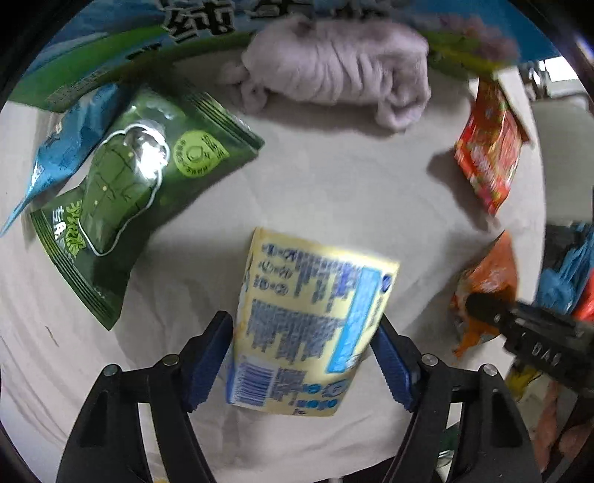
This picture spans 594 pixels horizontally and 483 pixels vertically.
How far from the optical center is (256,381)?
93mm

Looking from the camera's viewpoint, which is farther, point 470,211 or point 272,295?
point 470,211

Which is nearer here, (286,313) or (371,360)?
(286,313)

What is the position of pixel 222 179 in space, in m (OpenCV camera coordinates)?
(-0.033, -0.031, 0.093)

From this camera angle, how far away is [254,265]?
0.284ft

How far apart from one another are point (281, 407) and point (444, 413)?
0.249 ft

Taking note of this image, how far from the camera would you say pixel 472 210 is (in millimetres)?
114

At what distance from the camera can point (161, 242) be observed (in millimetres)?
94

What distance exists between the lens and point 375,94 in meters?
0.087

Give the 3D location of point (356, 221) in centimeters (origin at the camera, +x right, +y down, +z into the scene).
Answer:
(2.7, -1.4, 10.3)

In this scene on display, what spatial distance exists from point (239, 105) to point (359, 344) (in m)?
0.122

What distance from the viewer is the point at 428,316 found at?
12.2 cm

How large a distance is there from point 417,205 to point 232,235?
9.3 centimetres

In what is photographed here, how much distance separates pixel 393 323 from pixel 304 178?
0.093m

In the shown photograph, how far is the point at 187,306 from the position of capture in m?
0.102

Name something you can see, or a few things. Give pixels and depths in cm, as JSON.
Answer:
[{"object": "grey tabletop", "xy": [334, 185], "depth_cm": 9.8}]

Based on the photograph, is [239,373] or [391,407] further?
[391,407]

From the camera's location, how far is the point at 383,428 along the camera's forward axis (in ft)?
0.469
